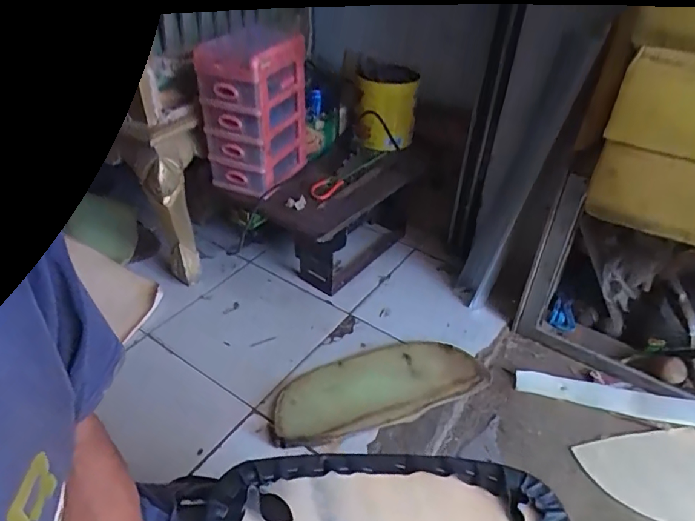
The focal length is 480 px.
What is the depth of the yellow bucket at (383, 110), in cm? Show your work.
Endpoints: (386, 63), (386, 151)
Actual span ≈ 19.1 cm
Span in pixels = 151 - 63 = 88 px
Depth = focal length × actual span / span in pixels = 480 × 19.1 / 88 = 104.2 cm
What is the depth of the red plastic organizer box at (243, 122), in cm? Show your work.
Endpoints: (250, 26), (253, 197)
Actual span ≈ 31.9 cm
Span in pixels = √((253 - 250)² + (197 - 26)²) = 171 px
Depth = focal length × actual span / span in pixels = 480 × 31.9 / 171 = 89.5 cm
